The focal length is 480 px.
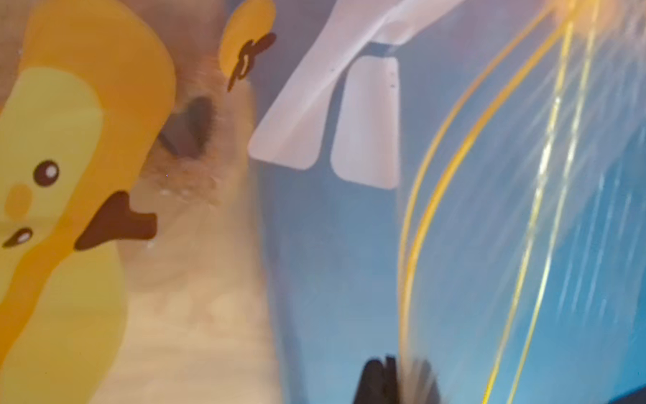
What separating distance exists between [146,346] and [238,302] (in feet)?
0.112

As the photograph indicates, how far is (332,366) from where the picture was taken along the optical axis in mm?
211

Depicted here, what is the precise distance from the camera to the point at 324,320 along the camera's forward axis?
0.209 metres

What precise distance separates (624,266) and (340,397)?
151mm

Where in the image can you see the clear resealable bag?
(490, 156)

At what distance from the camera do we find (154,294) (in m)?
0.205

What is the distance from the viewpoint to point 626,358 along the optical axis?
0.236 metres

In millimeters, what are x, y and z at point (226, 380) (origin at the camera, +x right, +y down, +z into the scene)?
(-34, 62, 210)

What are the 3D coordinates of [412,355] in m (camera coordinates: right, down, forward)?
(0.019, 0.029, 0.104)

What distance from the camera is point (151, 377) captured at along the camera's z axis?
20.6 centimetres

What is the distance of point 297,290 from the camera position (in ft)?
0.679

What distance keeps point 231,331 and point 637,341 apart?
0.643 feet

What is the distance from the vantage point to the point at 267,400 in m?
0.213

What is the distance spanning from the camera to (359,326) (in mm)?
209

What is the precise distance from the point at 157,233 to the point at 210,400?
6.3cm
